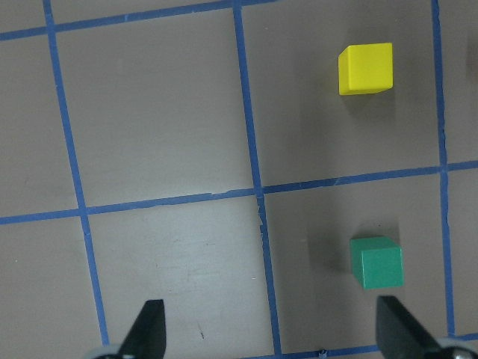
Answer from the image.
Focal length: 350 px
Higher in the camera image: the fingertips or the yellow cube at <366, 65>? the yellow cube at <366, 65>
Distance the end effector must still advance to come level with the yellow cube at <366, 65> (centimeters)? 24.8
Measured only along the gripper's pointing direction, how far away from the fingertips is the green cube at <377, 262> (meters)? 0.250
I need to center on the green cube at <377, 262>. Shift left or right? right
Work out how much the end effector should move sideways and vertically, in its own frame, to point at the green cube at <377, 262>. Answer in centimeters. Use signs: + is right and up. 14.9, -6.8
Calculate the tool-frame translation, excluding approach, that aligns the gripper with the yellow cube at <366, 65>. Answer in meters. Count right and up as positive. 0.126, 0.160
